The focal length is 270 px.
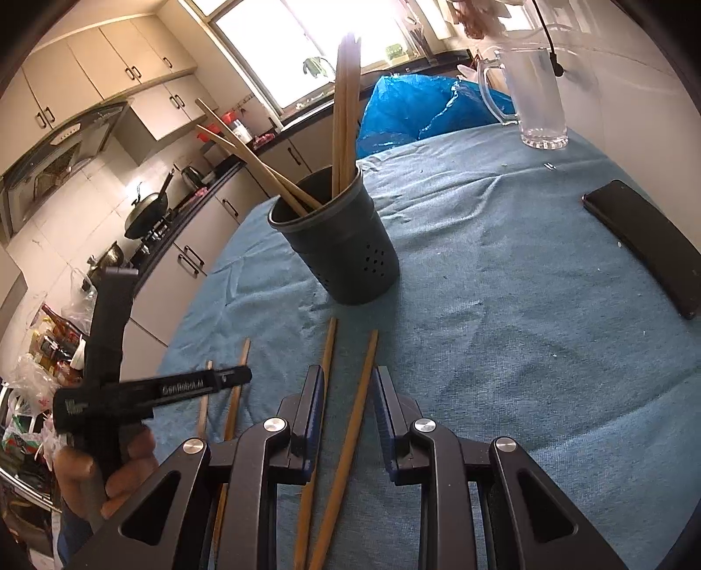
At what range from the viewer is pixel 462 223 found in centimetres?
24.0

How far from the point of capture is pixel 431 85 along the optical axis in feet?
1.681

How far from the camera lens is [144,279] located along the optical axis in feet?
2.776

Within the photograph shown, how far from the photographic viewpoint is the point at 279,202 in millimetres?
215

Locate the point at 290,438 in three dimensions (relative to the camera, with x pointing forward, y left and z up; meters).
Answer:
(0.074, 0.017, -0.041)

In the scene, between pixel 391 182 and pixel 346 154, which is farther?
pixel 391 182

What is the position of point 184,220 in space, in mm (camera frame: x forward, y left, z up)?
(1039, 743, 384)

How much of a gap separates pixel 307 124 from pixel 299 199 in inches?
52.01

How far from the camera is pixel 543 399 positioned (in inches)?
4.65

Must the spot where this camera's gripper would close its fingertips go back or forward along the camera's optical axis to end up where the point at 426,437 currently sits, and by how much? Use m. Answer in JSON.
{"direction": "back", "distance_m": 0.056}

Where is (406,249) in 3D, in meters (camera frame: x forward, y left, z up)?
(0.255, -0.059, 0.053)

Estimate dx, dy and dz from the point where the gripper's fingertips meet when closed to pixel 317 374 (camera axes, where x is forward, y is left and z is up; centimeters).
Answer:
(-1.9, 1.3, 0.7)

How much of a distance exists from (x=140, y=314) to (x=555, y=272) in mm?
1155

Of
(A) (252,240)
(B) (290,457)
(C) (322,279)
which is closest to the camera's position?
(B) (290,457)

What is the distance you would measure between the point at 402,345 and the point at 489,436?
0.300 ft

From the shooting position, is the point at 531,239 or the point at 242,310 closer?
the point at 531,239

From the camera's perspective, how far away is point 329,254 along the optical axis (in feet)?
0.646

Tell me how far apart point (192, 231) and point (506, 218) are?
1.260 metres

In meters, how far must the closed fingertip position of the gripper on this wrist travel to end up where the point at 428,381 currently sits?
0.066

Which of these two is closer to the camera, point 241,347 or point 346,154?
point 346,154

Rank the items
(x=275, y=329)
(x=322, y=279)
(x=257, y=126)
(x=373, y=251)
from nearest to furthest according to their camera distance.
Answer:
(x=373, y=251)
(x=322, y=279)
(x=275, y=329)
(x=257, y=126)

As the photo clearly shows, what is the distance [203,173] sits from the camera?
1682 mm

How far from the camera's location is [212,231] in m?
1.192

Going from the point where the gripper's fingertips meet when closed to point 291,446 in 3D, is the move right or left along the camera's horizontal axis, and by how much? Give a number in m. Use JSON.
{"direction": "left", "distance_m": 0.017}

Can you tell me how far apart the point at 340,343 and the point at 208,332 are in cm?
22.4

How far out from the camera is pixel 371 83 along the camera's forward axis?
1076mm

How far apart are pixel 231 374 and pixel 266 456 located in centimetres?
17.8
